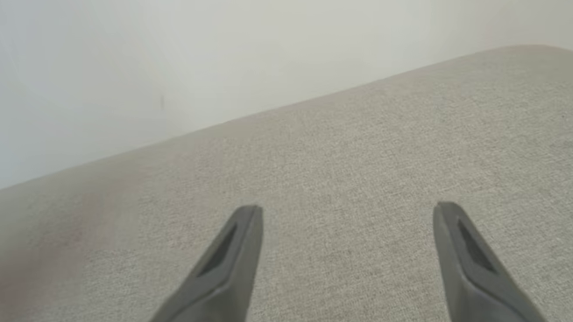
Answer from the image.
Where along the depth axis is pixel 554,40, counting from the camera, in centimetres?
About 60.0 centimetres
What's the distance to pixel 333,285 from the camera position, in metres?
About 0.215 metres
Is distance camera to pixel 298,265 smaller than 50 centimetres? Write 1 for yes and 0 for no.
1
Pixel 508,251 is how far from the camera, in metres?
About 0.199 metres
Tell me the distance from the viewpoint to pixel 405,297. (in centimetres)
About 19.5 centimetres
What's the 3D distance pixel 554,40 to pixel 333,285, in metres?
About 0.591 metres
